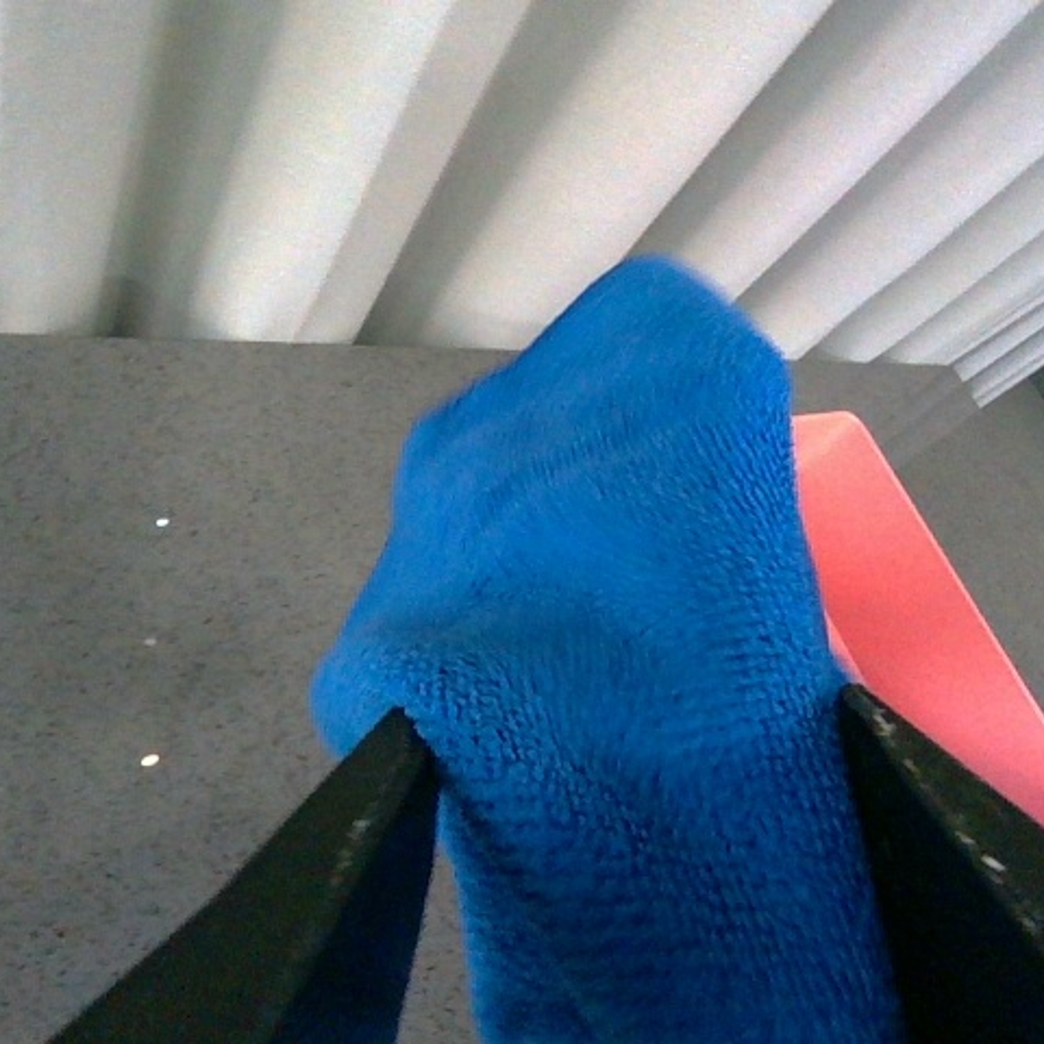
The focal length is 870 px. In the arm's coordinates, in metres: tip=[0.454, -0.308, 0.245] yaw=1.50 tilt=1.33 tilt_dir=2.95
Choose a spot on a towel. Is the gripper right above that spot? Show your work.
Towel: pixel (610, 655)
Where the gripper would land: (618, 717)
Gap right in the image ≈ -0.003 m
Gap up in the image ≈ 0.005 m
Image right, in the arm's axes = (cos(yaw), sin(yaw)) = (cos(1.50), sin(1.50)) = (0.071, 0.997)
Image up, in the arm's axes = (-sin(yaw), cos(yaw)) = (-0.997, 0.071)
Move = gap right × image right + gap up × image up = -0.003 × (0.071, 0.997) + 0.005 × (-0.997, 0.071) = (-0.005, -0.003) m
Target = tip + move = (0.454, -0.308) + (-0.005, -0.003) = (0.449, -0.311) m
Distance to move = √((-0.005)² + (-0.003)²) = 0.006 m
Lined up (within 0.02 m)? 0.006 < 0.02, so yes
